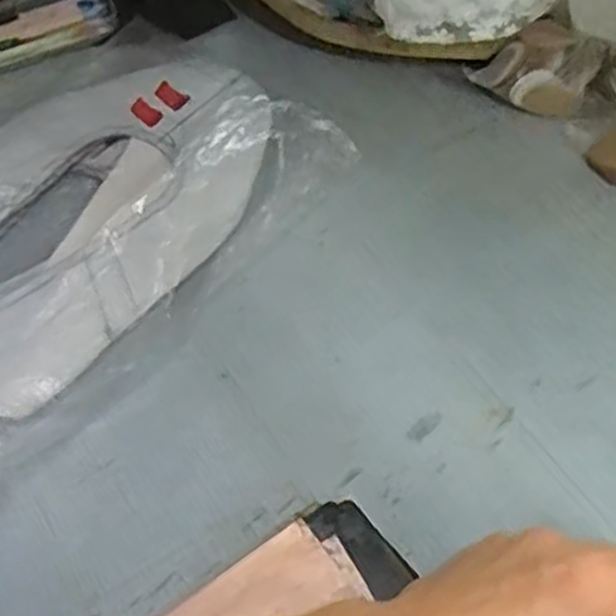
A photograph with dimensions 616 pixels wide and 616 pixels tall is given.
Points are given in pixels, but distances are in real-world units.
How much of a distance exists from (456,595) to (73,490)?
0.207 metres

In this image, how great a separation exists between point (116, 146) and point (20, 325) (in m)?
0.161

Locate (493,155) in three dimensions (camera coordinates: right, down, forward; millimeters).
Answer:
(132, -109, 574)

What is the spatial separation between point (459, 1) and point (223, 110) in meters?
0.172

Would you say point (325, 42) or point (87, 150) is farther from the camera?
point (325, 42)

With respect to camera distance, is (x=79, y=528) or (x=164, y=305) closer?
(x=79, y=528)

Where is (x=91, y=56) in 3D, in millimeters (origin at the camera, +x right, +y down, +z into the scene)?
(-166, -192, 594)

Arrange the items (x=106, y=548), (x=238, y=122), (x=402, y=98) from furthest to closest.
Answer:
(x=402, y=98), (x=238, y=122), (x=106, y=548)

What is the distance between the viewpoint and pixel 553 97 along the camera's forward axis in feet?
1.916

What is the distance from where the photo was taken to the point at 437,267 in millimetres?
519

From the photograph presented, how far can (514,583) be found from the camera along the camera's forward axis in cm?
31.4

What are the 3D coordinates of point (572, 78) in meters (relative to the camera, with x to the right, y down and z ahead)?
(0.189, -0.165, 0.577)

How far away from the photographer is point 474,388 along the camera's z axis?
0.468 meters

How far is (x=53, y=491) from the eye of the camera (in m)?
0.409

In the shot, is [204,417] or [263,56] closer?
[204,417]

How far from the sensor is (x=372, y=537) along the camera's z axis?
0.374 meters

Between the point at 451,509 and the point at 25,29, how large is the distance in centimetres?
47.7

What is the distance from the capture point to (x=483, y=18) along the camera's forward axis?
1.754ft

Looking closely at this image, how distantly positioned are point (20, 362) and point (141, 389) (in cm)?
6.9

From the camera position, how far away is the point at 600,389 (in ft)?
1.558

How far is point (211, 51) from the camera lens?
0.622 m

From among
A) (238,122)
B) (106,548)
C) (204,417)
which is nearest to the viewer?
(106,548)

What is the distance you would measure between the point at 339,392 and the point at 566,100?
291mm
